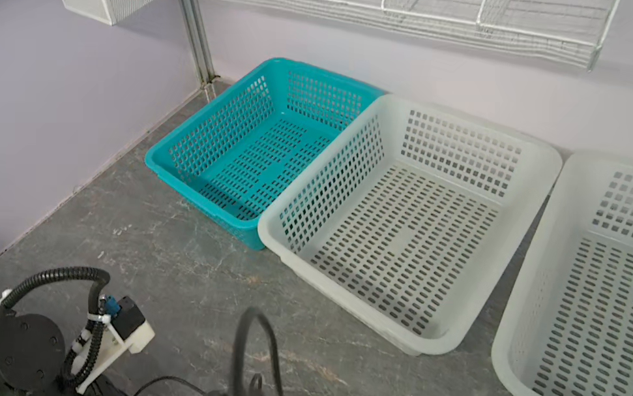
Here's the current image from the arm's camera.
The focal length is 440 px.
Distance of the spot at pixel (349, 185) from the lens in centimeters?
Estimated at 72.2 cm.
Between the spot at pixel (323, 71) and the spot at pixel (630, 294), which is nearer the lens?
The spot at pixel (630, 294) sits closer.
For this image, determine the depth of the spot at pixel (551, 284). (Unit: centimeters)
It's roughly 61.3 cm from the lens.
